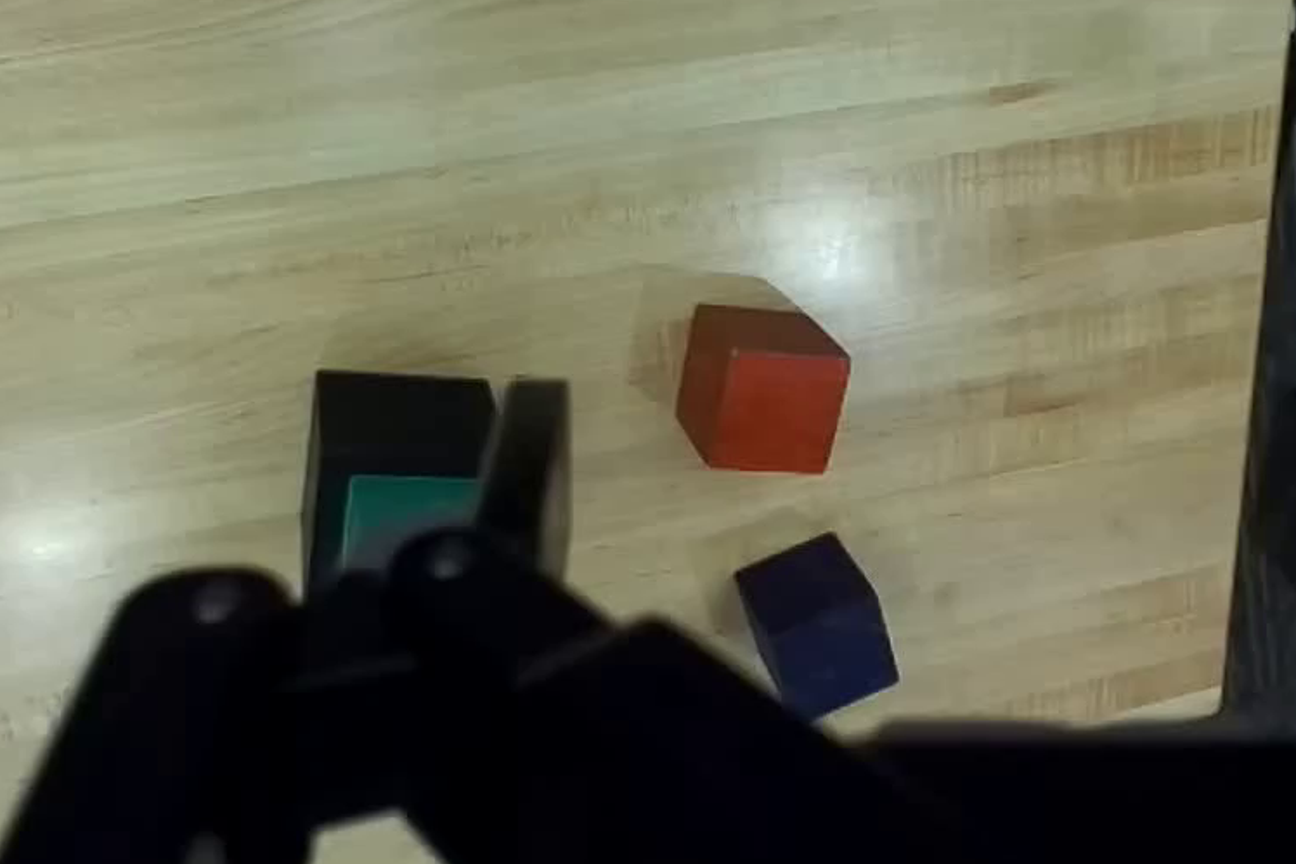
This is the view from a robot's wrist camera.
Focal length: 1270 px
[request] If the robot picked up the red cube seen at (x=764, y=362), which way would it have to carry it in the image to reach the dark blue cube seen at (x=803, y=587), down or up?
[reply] down
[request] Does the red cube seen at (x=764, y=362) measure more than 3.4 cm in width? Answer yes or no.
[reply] yes
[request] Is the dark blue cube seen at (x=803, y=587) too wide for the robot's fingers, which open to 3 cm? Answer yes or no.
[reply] yes
